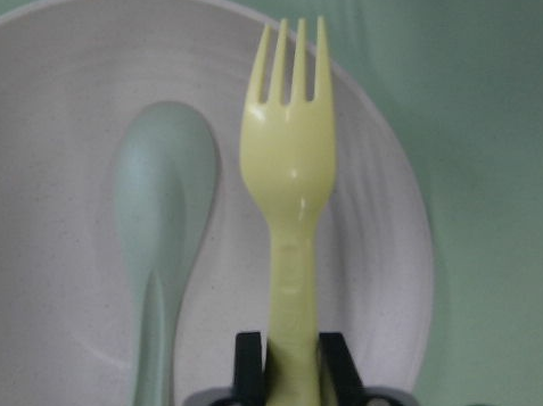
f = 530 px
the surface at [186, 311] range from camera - 20 cm
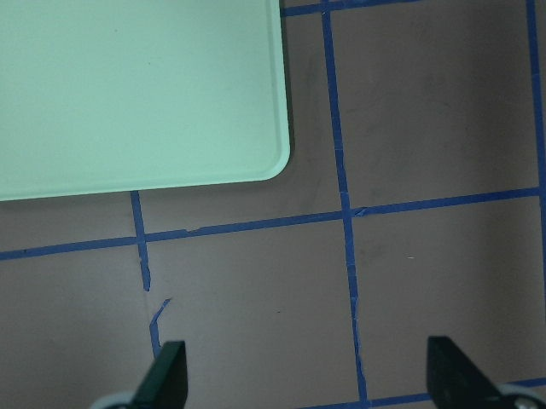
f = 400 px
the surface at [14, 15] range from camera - 44 cm
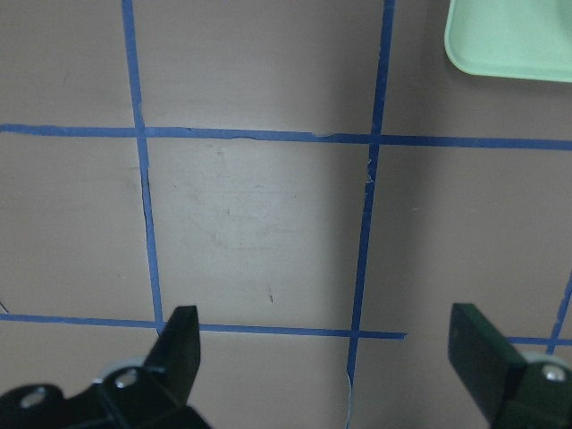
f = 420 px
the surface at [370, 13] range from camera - 38 cm
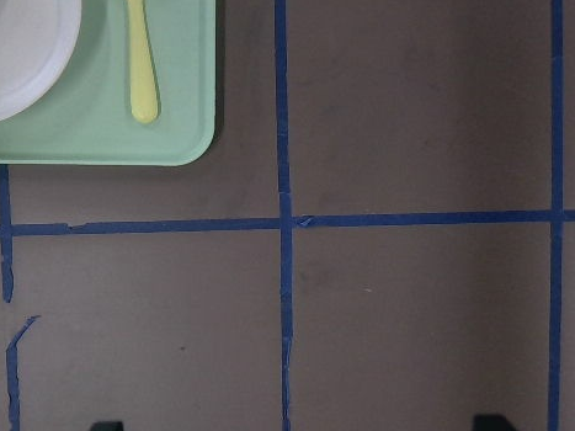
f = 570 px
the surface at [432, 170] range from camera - 51 cm
